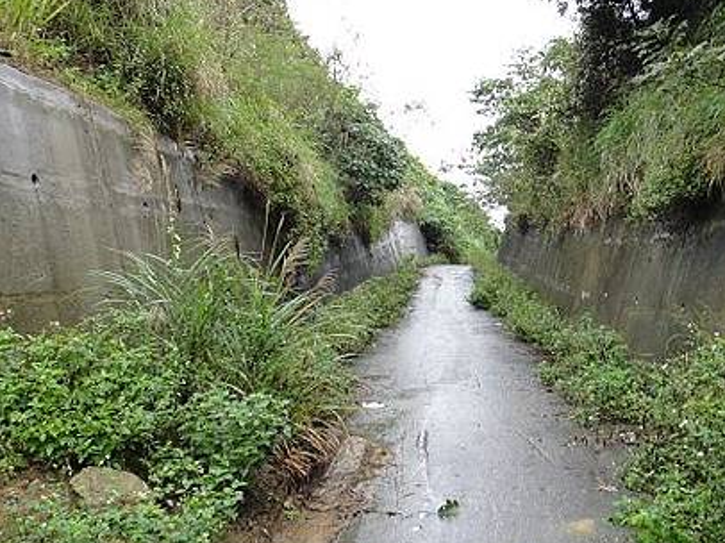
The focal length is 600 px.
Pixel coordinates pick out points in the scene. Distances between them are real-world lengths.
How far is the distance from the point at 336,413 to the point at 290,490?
81cm

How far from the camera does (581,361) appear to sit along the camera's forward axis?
17.9 feet

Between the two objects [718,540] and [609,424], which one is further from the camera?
[609,424]

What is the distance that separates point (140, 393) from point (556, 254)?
8909mm

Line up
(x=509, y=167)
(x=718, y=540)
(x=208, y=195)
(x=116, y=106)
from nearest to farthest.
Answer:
(x=718, y=540) → (x=116, y=106) → (x=208, y=195) → (x=509, y=167)

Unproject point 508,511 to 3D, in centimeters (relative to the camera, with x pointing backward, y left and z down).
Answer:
(-309, -76, 124)

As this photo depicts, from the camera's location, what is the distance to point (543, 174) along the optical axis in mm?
10630

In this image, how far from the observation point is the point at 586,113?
8.15m

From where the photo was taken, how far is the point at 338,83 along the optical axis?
11146 millimetres

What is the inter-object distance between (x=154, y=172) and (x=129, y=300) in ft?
5.18

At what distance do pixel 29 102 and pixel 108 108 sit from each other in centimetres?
96

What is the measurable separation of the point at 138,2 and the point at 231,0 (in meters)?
2.79

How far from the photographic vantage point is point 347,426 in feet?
14.8

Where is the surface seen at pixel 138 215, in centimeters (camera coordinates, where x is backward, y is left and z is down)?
(-507, 181, -47)

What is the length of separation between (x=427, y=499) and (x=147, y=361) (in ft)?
5.52

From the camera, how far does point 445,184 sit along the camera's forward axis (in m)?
35.2

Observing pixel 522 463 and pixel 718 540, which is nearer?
pixel 718 540

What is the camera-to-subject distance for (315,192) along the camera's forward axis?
29.8ft

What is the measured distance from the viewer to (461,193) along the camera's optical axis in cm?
3424

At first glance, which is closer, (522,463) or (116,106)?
(522,463)

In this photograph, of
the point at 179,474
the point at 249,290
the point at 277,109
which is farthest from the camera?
the point at 277,109

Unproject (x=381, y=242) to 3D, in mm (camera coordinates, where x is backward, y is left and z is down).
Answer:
(-17022, -568, -847)

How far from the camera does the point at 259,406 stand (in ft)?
10.6
